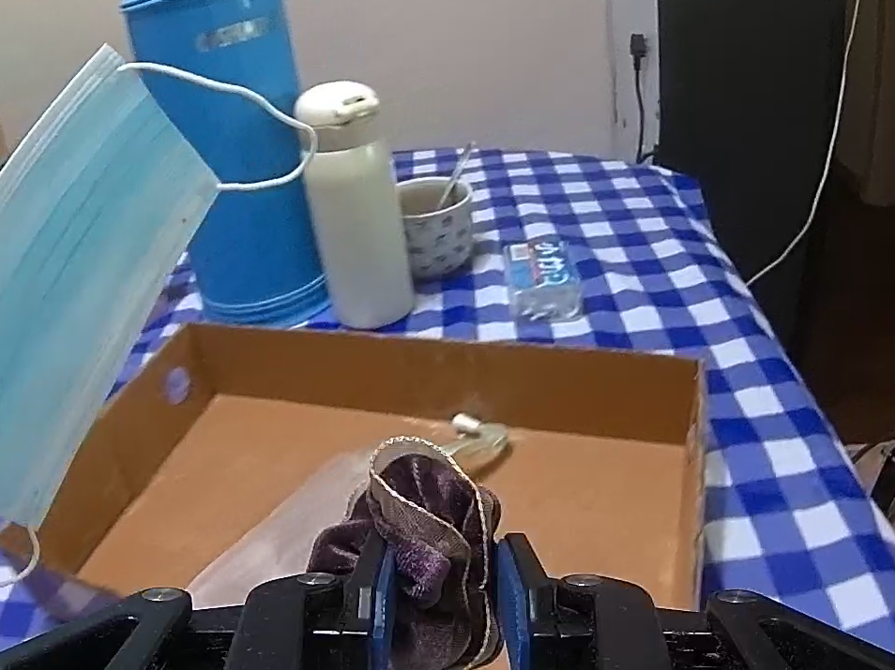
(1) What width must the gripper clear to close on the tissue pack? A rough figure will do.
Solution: 53 millimeters
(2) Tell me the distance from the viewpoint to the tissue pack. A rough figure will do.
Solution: 529 millimeters
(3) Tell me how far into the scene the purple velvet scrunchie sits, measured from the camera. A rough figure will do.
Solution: 128 millimeters
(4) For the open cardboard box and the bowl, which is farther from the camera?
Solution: the bowl
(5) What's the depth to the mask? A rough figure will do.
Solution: 243 millimeters
